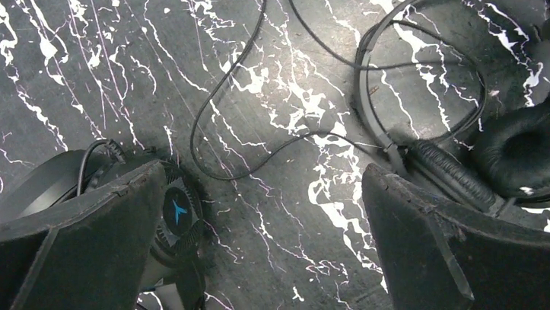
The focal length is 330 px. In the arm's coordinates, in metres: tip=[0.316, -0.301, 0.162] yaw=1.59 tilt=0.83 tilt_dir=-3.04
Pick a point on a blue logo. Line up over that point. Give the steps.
Blue logo: at (180, 210)
Going straight down, the gripper lands at: (280, 141)
Offset right in the image ≈ -0.074 m
Offset up in the image ≈ -0.049 m
Image right, in the arm's axes = (cos(yaw), sin(yaw)) = (cos(1.59), sin(1.59)) = (-0.019, 1.000)
Image up, in the arm's axes = (-sin(yaw), cos(yaw)) = (-1.000, -0.019)
Move = offset right * image right + offset up * image up = -0.074 * (-0.019, 1.000) + (-0.049) * (-1.000, -0.019) = (0.050, -0.073) m
Target = tip + move = (0.316, -0.301) + (0.050, -0.073) = (0.366, -0.374) m
Distance to move = sqrt(0.050^2 + (-0.073)^2) = 0.088 m
Lined up before the move (within 0.02 m)? 0.088 >= 0.02, so no
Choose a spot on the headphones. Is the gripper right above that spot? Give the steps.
Headphones: at (530, 164)
Going straight down, the gripper lands at: (280, 141)
Offset right in the image ≈ 0.168 m
Offset up in the image ≈ -0.008 m
Image right, in the arm's axes = (cos(yaw), sin(yaw)) = (cos(1.59), sin(1.59)) = (-0.019, 1.000)
Image up, in the arm's axes = (-sin(yaw), cos(yaw)) = (-1.000, -0.019)
Move = offset right * image right + offset up * image up = 0.168 * (-0.019, 1.000) + (-0.008) * (-1.000, -0.019) = (0.005, 0.168) m
Target = tip + move = (0.316, -0.301) + (0.005, 0.168) = (0.321, -0.133) m
Distance to move = sqrt(0.005^2 + 0.168^2) = 0.168 m
Lined up (within 0.02 m)? 0.168 >= 0.02, so no
